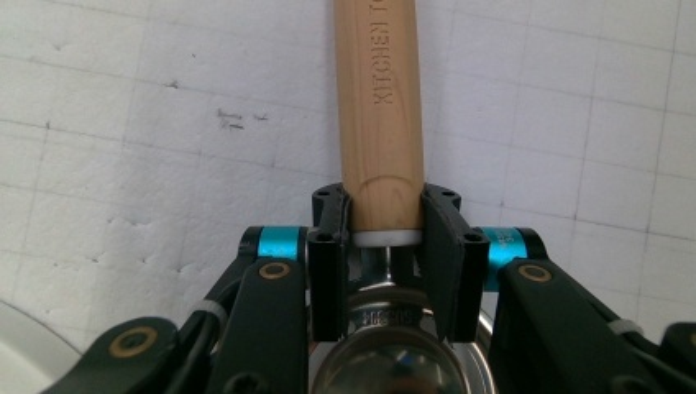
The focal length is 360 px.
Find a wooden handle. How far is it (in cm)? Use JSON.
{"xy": [375, 22], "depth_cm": 8.3}
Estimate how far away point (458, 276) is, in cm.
6.9
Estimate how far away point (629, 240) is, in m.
0.111
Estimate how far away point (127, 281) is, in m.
0.107
